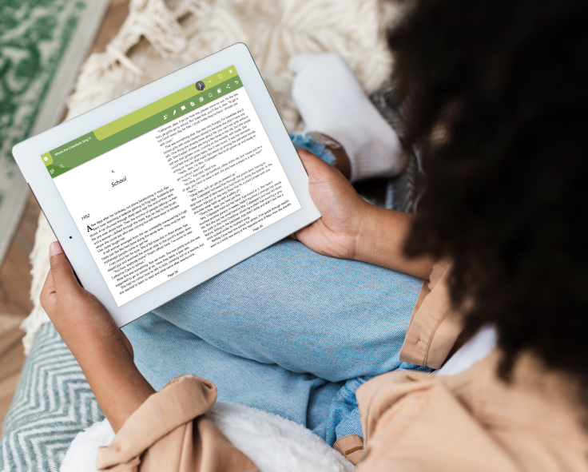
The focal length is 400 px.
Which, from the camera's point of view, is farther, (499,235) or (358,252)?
(358,252)

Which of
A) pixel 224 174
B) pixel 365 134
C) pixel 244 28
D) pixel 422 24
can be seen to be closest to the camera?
pixel 422 24

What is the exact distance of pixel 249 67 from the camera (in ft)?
1.87

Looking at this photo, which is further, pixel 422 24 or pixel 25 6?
pixel 25 6

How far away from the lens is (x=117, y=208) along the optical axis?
523 mm

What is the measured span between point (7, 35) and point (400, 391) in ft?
4.74

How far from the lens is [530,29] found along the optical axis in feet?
0.75

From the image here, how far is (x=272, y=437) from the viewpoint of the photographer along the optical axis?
0.44m

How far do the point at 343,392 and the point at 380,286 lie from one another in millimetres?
164

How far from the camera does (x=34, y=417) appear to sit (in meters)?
0.60

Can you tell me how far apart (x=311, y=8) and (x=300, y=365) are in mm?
911

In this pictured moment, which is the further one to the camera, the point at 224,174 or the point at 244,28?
the point at 244,28

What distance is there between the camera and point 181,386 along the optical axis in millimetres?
417

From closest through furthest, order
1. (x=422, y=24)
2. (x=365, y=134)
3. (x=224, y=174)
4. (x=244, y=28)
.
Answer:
(x=422, y=24) → (x=224, y=174) → (x=365, y=134) → (x=244, y=28)

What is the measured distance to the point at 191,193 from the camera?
547 millimetres

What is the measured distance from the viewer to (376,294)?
1.82 feet

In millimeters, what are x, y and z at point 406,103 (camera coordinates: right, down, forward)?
(95, -112, 341)

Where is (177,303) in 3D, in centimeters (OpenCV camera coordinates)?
(-17, 10, 57)

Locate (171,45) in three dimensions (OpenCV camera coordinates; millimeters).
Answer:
(-317, -492, 1041)

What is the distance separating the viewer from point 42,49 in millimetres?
1186

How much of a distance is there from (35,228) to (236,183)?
0.79 metres

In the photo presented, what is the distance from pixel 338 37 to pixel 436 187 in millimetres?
888

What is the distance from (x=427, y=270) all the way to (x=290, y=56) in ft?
2.38
